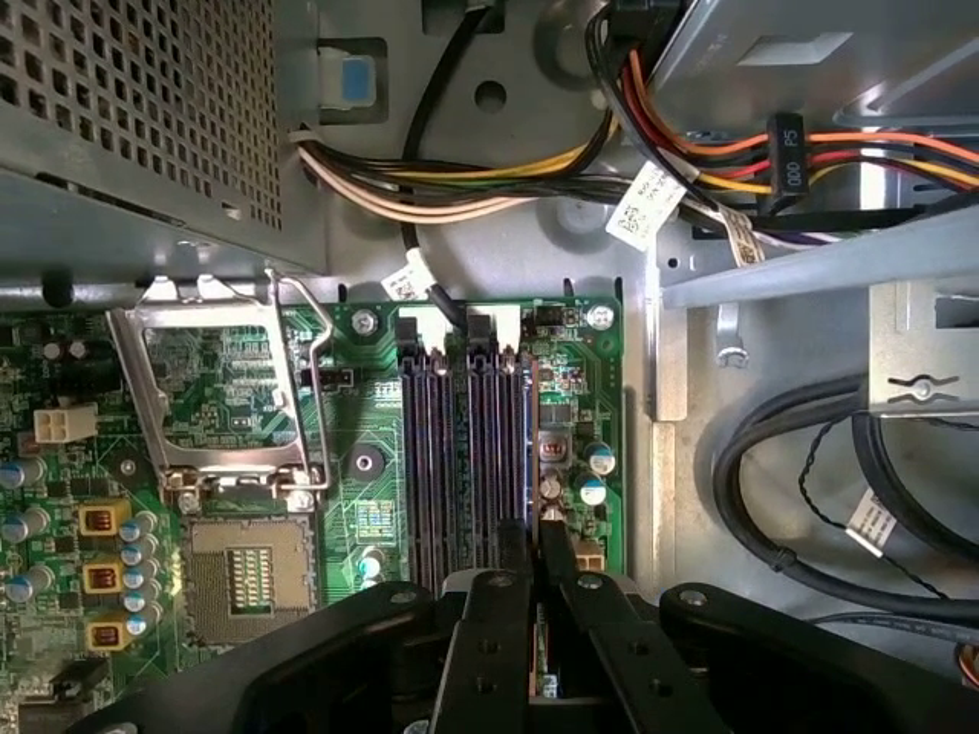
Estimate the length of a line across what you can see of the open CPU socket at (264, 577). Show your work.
Real size ≈ 4.1 cm
Edge pixels: (186, 584), (314, 574)
Apparent size = √((314 − 186)² + (584 − 574)²) = 128 px
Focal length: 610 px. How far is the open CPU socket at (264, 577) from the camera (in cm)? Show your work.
Depth = focal length × real size ÷ apparent size = 610 × 4.1 ÷ 128 = 19.5 cm
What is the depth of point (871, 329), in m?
0.14
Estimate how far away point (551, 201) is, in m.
0.19
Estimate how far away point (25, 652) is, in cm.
19.1
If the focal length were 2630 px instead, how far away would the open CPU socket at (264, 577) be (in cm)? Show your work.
Depth = focal length × real size ÷ apparent size = 2630 × 4.1 ÷ 128 = 84.2 cm
